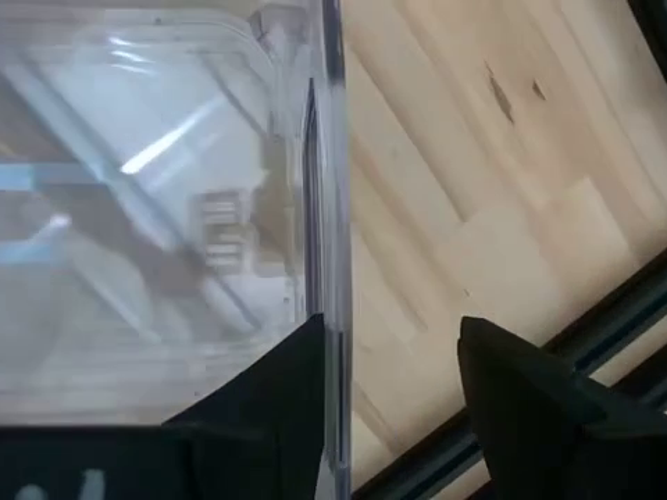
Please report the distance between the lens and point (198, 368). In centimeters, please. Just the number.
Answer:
24.6
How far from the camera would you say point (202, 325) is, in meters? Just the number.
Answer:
0.242
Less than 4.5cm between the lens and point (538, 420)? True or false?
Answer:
False
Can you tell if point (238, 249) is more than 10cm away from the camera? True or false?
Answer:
True
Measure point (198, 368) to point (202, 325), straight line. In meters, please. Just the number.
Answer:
0.025
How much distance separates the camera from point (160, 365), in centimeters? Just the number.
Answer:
24.3
